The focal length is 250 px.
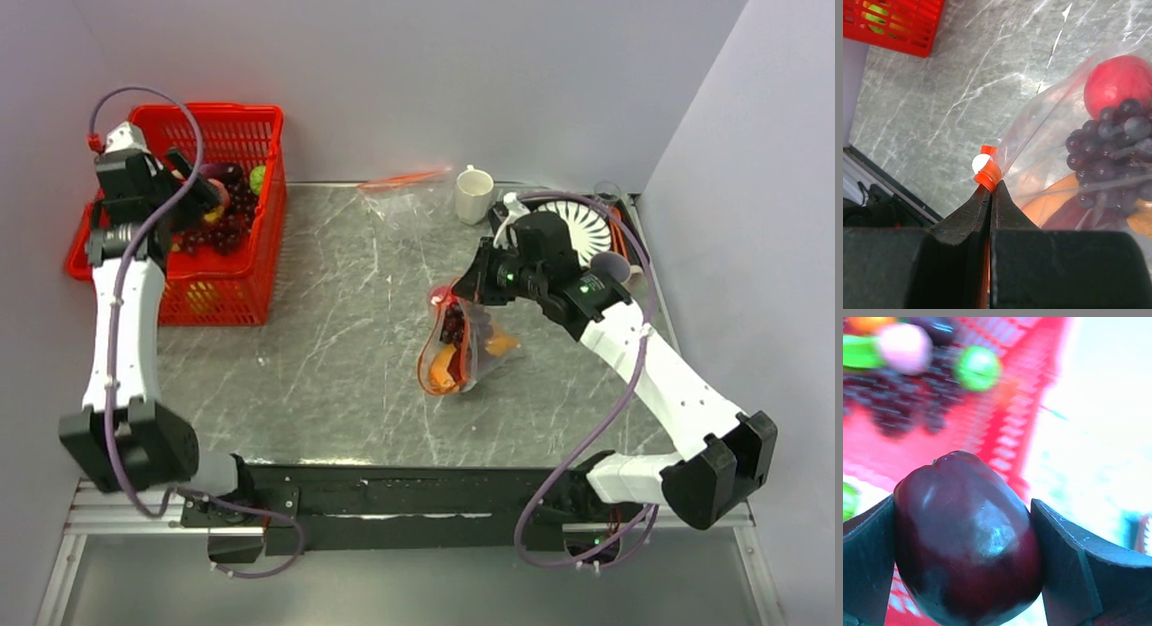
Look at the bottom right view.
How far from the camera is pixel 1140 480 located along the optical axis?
69.5cm

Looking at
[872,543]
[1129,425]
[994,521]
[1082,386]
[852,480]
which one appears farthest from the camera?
[1129,425]

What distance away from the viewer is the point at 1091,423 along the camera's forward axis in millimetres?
636

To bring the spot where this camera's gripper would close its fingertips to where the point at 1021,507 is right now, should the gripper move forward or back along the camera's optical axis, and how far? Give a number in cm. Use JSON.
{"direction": "back", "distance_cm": 2.8}

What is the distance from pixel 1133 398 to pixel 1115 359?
0.349ft

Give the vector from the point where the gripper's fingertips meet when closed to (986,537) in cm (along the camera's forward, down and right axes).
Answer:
(-4.8, 0.8, 1.2)

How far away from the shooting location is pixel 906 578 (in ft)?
0.25

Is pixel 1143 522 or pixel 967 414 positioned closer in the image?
pixel 967 414

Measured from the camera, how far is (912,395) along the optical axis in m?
0.40

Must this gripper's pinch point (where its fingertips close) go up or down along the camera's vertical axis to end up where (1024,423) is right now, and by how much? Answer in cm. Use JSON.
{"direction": "up", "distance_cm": 7.6}

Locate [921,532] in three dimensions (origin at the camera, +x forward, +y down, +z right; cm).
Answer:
(9.3, 2.3, -2.9)

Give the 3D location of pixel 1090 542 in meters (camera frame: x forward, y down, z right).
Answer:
(0.090, 0.025, 0.033)

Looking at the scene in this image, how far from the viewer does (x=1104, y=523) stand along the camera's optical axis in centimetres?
65.4

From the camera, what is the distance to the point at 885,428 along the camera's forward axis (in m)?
0.40

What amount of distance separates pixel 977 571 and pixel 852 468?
14.35 inches

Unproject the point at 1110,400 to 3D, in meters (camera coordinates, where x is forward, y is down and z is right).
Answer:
(0.545, -0.150, 0.237)

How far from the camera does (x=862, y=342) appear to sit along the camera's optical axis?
1.243 feet

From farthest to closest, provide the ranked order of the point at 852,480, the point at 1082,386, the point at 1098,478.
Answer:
the point at 1098,478 → the point at 1082,386 → the point at 852,480

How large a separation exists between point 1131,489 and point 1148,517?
0.12 meters

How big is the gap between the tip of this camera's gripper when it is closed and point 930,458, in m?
0.32

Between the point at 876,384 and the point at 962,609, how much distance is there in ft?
1.28

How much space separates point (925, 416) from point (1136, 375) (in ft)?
1.27

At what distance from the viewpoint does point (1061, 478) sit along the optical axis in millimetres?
608

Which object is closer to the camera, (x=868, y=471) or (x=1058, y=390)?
(x=868, y=471)

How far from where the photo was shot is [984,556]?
9.8 cm

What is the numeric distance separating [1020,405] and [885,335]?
22.6 centimetres

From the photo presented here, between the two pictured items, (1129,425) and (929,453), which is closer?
(929,453)
